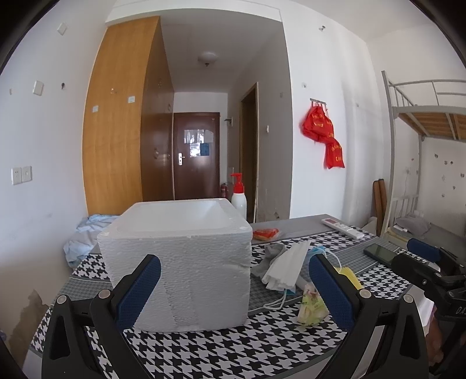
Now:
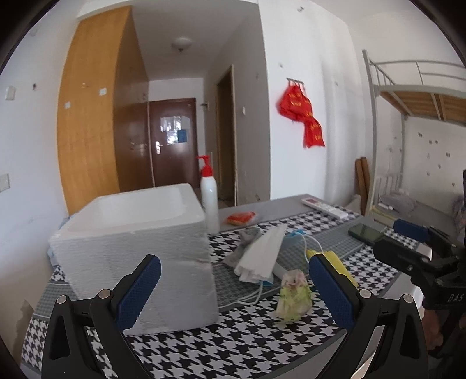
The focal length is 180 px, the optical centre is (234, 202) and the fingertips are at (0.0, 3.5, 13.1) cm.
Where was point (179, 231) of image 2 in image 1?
[230, 238]
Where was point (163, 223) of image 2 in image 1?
[218, 231]
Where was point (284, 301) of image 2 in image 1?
[306, 307]
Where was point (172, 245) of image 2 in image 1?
[223, 250]
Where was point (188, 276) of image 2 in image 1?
[231, 278]
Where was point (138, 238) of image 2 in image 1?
[194, 242]
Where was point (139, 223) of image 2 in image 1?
[193, 229]
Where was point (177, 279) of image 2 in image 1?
[221, 281]
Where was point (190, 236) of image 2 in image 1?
[239, 244]
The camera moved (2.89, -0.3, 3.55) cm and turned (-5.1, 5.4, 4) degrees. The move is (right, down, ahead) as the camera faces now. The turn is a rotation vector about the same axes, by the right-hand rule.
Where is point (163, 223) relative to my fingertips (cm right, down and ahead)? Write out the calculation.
Match in image 1: (218, 231)
Lens distortion: too large to triangulate
Estimated depth ≈ 14.9 cm
Right of the camera ≈ -6.2 cm
Down from the camera ≈ 1.8 cm
From the fingertips = (right, down, depth) - fingertips = (-6.2, 1.8, 14.9) - (0.0, 3.5, 13.1) = (-6.2, -1.7, 1.8) cm
Between the fingers? no
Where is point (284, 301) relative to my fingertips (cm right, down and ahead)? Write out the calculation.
Match in image 1: (306, 307)
Lens distortion: too large to triangulate
Estimated depth ≈ 21.4 cm
Right of the camera ≈ 7.0 cm
Down from the camera ≈ 13.5 cm
From the fingertips = (right, down, depth) - fingertips = (7.0, 13.5, 21.4) - (0.0, 3.5, 13.1) = (7.0, 10.0, 8.3) cm
Between the fingers? no
